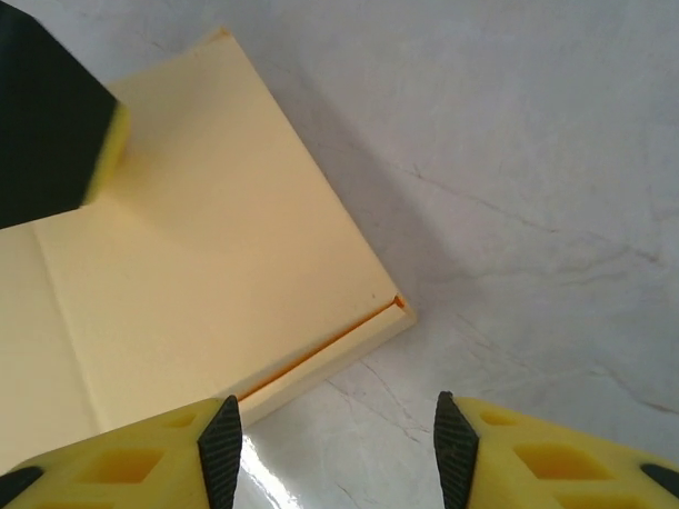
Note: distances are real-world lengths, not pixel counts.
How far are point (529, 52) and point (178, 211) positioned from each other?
6.69 inches

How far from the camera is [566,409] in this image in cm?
16.2

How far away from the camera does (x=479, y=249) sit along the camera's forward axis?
185 millimetres

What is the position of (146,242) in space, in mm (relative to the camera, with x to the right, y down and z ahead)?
(-70, -4, 155)

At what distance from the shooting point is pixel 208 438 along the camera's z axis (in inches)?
2.83

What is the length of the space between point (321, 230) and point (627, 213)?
12.1 cm

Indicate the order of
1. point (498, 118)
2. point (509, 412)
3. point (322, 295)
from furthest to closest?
1. point (498, 118)
2. point (322, 295)
3. point (509, 412)

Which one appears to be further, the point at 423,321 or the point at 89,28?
the point at 89,28

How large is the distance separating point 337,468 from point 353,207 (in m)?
0.113

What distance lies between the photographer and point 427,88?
209 mm

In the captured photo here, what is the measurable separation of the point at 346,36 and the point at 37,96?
163 millimetres

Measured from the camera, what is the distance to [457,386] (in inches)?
6.84

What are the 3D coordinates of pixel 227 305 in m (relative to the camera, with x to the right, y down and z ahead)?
(-0.038, 0.017, 0.147)

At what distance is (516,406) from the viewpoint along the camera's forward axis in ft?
0.547

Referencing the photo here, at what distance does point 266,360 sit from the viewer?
14.1 centimetres

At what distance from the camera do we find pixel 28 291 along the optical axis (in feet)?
0.508

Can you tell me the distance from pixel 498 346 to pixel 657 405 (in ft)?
0.182

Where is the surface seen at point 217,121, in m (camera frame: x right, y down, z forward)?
(-0.048, -0.052, 0.170)

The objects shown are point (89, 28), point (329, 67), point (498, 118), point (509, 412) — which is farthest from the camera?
point (89, 28)

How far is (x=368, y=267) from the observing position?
0.149 meters

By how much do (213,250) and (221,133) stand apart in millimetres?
48

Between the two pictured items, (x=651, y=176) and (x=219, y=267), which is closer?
(x=219, y=267)
